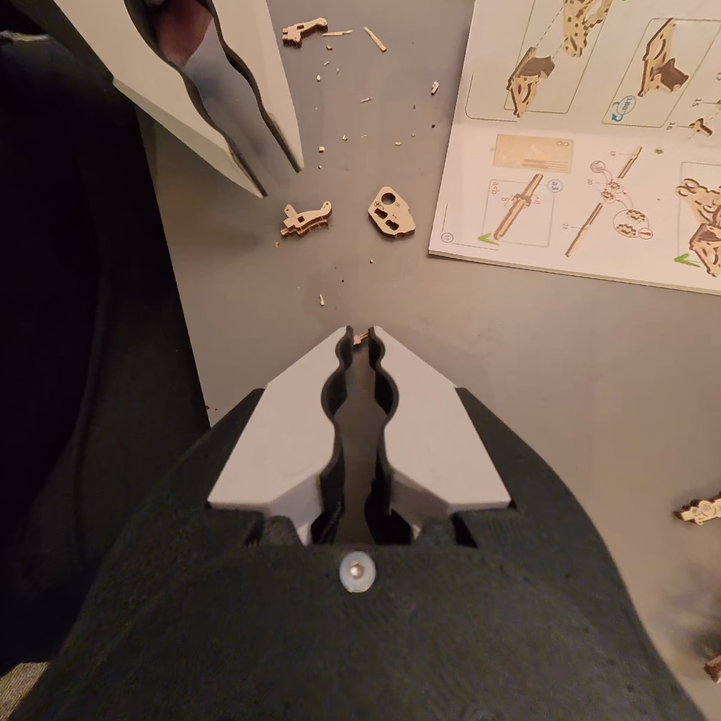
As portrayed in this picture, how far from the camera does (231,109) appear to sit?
20.4cm

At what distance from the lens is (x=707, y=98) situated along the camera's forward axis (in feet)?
0.500

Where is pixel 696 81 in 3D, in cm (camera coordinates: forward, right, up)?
(15.0, 16.5, 13.6)

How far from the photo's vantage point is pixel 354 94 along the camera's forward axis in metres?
0.197

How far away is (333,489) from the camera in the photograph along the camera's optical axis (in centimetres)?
7.3

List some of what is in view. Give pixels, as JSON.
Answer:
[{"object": "tiny wooden peg", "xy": [360, 338]}]

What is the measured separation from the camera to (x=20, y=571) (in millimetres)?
157

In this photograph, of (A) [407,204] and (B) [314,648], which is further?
(A) [407,204]

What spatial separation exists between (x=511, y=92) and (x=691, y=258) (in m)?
0.126

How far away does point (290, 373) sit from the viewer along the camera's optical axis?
0.101 m

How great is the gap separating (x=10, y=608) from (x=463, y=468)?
24.9 cm

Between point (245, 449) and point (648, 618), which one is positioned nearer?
point (245, 449)

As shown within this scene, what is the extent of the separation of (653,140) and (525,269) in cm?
10.2

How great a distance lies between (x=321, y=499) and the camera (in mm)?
71

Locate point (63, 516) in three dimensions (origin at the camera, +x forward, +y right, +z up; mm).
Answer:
(160, -154, -81)

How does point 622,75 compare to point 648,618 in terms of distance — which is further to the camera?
point 622,75

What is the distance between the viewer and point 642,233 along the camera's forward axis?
155mm

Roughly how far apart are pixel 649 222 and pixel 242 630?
0.740ft
